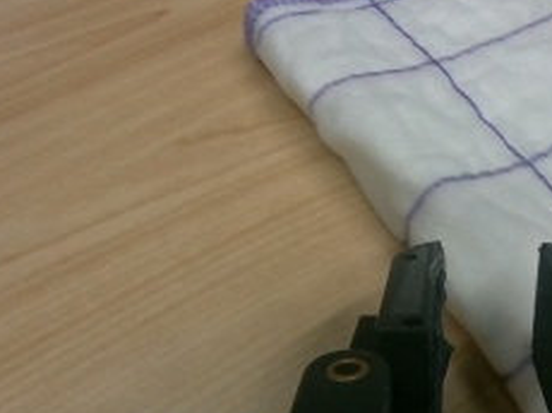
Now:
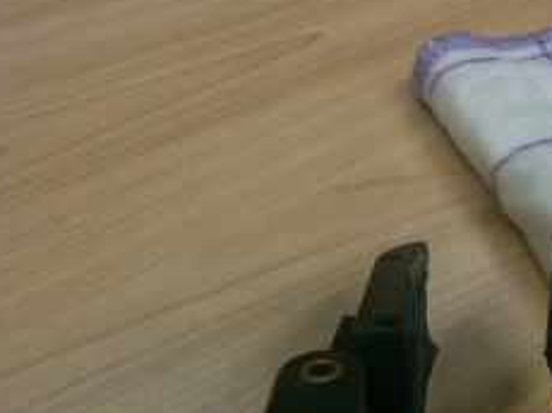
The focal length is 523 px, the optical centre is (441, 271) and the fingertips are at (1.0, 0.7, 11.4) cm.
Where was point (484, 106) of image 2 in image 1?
[300, 51]
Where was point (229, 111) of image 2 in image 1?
[77, 84]
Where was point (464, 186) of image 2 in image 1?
[298, 130]
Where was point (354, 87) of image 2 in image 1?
[198, 54]
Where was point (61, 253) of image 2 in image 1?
out of view
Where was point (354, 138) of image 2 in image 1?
[195, 97]
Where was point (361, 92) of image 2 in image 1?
[205, 57]
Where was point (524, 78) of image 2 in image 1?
[345, 24]
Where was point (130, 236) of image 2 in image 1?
out of view
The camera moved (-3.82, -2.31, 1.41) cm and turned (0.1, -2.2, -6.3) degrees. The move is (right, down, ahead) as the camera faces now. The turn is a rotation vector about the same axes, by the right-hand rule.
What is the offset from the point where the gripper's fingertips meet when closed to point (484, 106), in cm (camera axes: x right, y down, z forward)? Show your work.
Same point in image 1: (300, 51)
Lens distortion: small
With the camera's turn undone = (300, 51) rotated by (-0.1, 2.2, 6.3) degrees = (346, 41)
Parallax in x = 346 - 484 = -138 px
Pixels from centre = 346 - 441 = -95 px
Depth = (focal length · move right - pixels from centre · move ahead) / parallax = (523 · (-3.82) - (-95) · 1.41) / (-138) = (-1997.86 - (-133.95)) / (-138) = -1863.91 / (-138) = 13.5 cm
Right of the camera = (x - centre x) · depth / focal length = (484 - 441) · 13.5 / 523 = 1.1 cm
Down from the camera = (y - centre y) · depth / focal length = (106 - 271) · 13.5 / 523 = -4.3 cm
From the fingertips = (right, down, depth) - fingertips = (1.1, -4.3, 13.5) - (1.0, 0.7, 11.4) = (0.1, -5.0, 2.1) cm
If I closed now, would that point be between the fingertips? no
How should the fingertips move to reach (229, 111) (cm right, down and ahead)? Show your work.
Same point in image 1: (77, 84)
Lens distortion: small
With the camera's turn undone = (77, 84) rotated by (-0.1, 2.2, 6.3) degrees = (128, 53)
Parallax in x = 128 - 229 = -101 px
Pixels from centre = 128 - 441 = -313 px
Depth = (focal length · move right - pixels from centre · move ahead) / parallax = (523 · (-3.82) - (-313) · 1.41) / (-101) = (-1997.86 - (-441.33)) / (-101) = -1556.53 / (-101) = 15.4 cm
Right of the camera = (x - centre x) · depth / focal length = (229 - 441) · 15.4 / 523 = -6.2 cm
Down from the camera = (y - centre y) · depth / focal length = (111 - 271) · 15.4 / 523 = -4.7 cm
From the fingertips = (right, down, depth) - fingertips = (-6.2, -4.7, 15.4) - (1.0, 0.7, 11.4) = (-7.2, -5.4, 4.0) cm
If I closed now, would that point be between the fingertips? no
